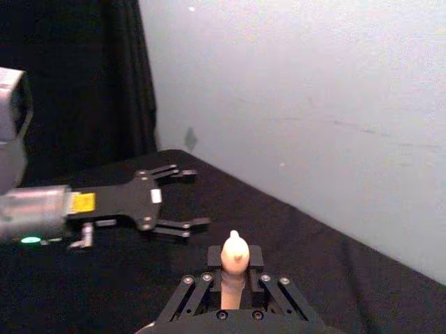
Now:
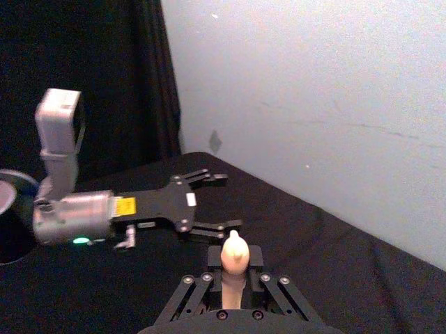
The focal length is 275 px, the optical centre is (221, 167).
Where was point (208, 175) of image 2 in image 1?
[176, 171]
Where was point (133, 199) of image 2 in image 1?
[92, 195]
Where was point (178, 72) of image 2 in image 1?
[154, 67]
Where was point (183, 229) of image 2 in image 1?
[146, 227]
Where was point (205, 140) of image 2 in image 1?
[181, 138]
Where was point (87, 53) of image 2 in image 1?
[56, 43]
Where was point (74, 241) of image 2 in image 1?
[22, 240]
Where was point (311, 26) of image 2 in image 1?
[287, 21]
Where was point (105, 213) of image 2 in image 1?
[59, 209]
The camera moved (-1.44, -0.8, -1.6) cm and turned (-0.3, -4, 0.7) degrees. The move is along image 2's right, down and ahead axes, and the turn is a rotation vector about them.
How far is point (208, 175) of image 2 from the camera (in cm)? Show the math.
Same point in image 1: (176, 171)
Lens distortion: small
Corrected for the turn = (176, 171) rotated by (0.3, 4, -0.7) degrees = (196, 170)
Disparity in x = 196 - 208 = -12 px
Pixels from centre = 196 - 221 = -25 px
Depth = (focal length * move right - pixels from centre * move ahead) / disparity = (275 * (-1.44) - (-25) * (-1.6)) / (-12) = (-396 - 40) / (-12) = -436 / (-12) = 36.3 cm
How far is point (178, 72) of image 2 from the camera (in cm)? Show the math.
Same point in image 1: (154, 67)
Lens distortion: small
Corrected for the turn = (154, 67) rotated by (0.3, 4, -0.7) degrees = (173, 68)
Disparity in x = 173 - 178 = -5 px, too small to triangulate
Depth by eye ≈ 85.0 cm
